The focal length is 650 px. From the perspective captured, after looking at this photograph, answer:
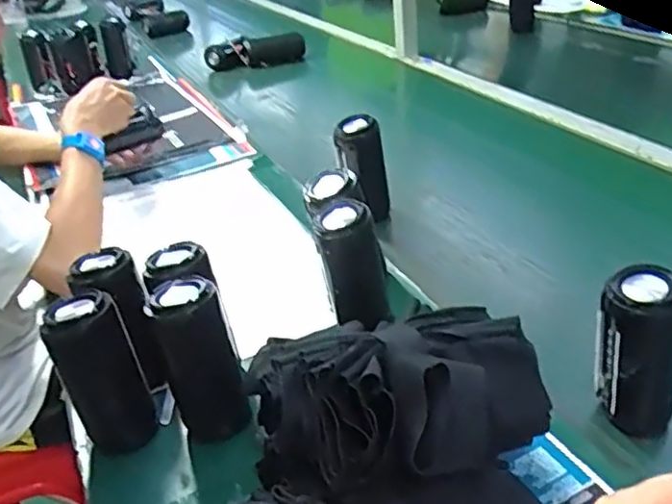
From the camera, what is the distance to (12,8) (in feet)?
5.757

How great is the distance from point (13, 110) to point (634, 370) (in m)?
1.189

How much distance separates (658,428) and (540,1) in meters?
1.313

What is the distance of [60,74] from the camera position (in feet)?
4.365

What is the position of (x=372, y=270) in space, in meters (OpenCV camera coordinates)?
(0.036, 0.019, 0.651)

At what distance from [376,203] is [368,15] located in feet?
4.511

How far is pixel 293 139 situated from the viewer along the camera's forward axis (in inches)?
48.28

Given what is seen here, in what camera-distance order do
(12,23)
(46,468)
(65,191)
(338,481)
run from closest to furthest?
1. (338,481)
2. (65,191)
3. (46,468)
4. (12,23)

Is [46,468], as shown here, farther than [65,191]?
Yes

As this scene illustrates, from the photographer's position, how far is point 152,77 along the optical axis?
1349 mm

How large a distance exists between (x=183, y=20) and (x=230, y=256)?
2.897 ft

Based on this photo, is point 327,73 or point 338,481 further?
point 327,73

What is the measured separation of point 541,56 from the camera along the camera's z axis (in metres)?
1.633

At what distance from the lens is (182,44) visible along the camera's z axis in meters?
1.713

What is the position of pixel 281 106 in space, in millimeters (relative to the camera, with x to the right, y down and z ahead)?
(-113, -302, 1358)

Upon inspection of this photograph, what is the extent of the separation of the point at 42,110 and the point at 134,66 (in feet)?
0.772

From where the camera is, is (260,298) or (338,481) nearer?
(338,481)

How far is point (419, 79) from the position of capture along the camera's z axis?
1411 millimetres

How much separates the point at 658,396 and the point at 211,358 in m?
0.383

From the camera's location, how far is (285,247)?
1.169m

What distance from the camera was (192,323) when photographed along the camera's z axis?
0.541 metres

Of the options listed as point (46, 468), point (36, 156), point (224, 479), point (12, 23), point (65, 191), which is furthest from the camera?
point (12, 23)

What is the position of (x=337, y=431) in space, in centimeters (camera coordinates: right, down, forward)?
(0.1, 11.3, 41.4)
